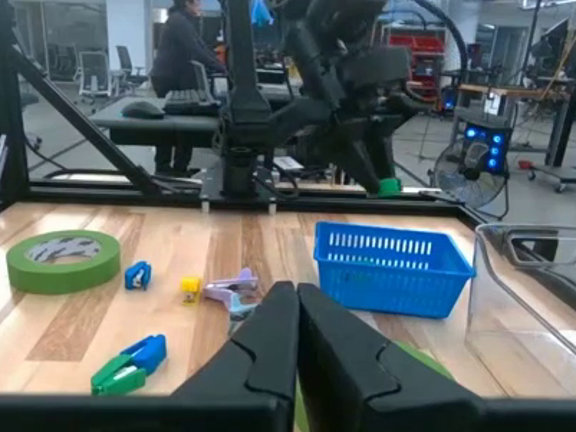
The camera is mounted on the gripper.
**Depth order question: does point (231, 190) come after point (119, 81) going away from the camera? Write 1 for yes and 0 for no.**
0

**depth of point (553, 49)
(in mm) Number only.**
3754

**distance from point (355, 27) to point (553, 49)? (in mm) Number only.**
3987

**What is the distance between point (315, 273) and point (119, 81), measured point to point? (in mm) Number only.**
4047

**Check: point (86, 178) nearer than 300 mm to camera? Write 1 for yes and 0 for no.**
0

